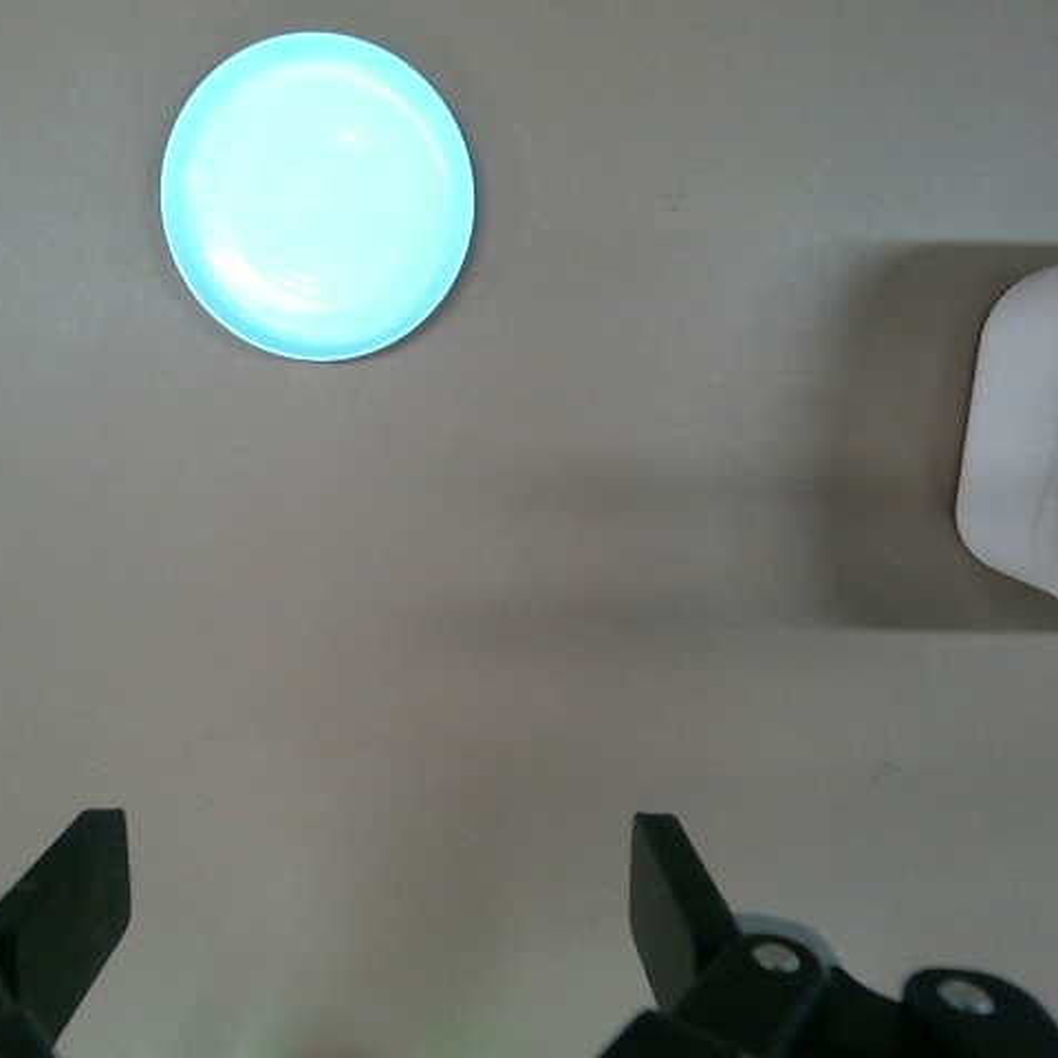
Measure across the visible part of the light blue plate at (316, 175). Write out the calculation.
Real size ≈ 18.4 cm
Edge pixels: (162, 197), (472, 197)
Size in pixels = 472 - 162 = 310 px
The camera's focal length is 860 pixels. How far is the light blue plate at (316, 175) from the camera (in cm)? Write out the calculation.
Distance from the camera = focal length × real size / size in pixels = 860 × 18.4 / 310 = 51.0 cm
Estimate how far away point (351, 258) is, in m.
0.524
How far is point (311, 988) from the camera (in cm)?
63.3
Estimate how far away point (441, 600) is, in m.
0.576
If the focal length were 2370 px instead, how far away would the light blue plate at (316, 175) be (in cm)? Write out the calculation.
Distance from the camera = focal length × real size / size in pixels = 2370 × 18.4 / 310 = 140.7 cm
